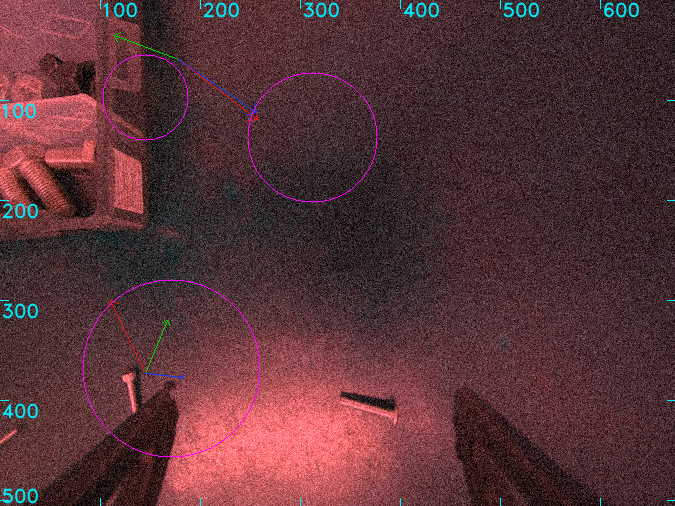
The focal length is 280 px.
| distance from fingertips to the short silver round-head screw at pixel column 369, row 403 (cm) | 11.7 |
